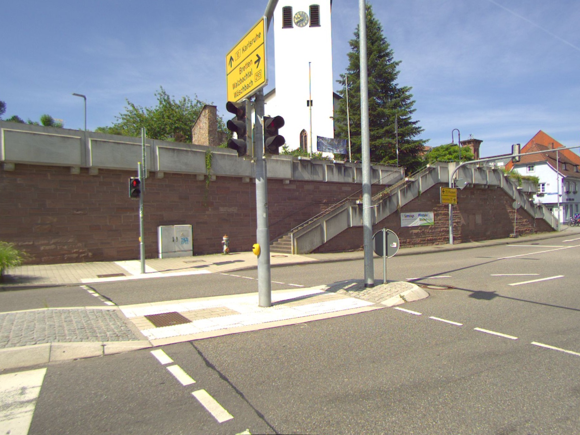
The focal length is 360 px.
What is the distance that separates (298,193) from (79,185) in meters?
11.0

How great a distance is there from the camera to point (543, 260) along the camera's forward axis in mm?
13358

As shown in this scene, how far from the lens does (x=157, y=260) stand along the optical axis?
13.3 metres

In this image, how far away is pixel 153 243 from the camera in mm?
14821

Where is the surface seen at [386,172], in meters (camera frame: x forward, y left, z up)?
(24.89, -6.66, 2.98)

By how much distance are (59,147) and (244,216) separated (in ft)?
27.8

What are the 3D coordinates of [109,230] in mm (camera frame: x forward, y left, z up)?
(13723, 7055, -500)

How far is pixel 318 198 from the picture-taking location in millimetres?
21098

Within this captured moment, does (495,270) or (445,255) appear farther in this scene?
(445,255)

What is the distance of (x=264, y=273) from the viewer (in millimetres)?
6132

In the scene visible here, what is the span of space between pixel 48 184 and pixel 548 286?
49.8 ft

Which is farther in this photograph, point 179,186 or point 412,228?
point 412,228

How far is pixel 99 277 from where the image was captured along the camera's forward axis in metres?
10.0

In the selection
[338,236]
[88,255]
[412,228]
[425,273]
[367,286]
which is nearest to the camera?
[367,286]

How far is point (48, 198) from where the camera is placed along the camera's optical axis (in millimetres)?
12318

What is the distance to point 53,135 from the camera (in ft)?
39.7

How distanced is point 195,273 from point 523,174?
3995cm

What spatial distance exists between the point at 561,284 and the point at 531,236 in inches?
941

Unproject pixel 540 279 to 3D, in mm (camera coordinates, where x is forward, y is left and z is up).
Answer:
(9140, -6281, -1493)

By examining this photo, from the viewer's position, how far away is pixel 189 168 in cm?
1557

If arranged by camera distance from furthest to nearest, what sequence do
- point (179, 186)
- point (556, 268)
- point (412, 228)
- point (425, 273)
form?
point (412, 228), point (179, 186), point (556, 268), point (425, 273)

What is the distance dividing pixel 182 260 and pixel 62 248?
4.22 m

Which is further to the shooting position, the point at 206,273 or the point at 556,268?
the point at 556,268
